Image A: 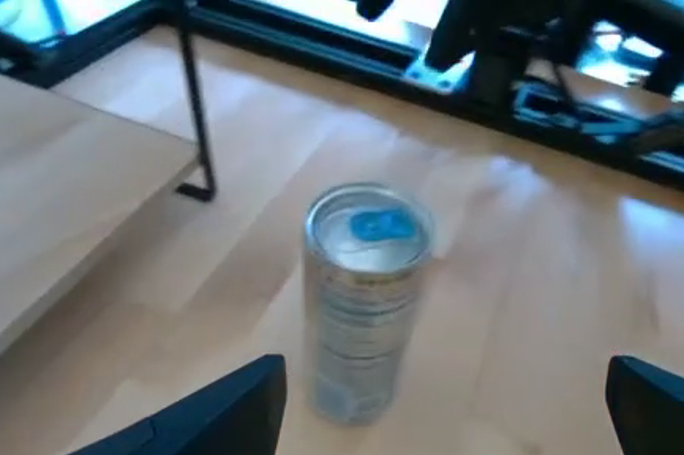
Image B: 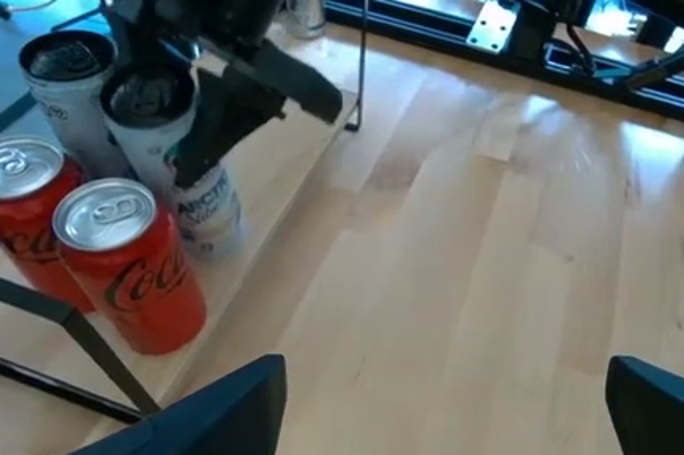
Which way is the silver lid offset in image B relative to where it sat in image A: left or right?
Left
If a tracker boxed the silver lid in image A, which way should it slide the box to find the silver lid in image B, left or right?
Left
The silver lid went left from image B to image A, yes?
No
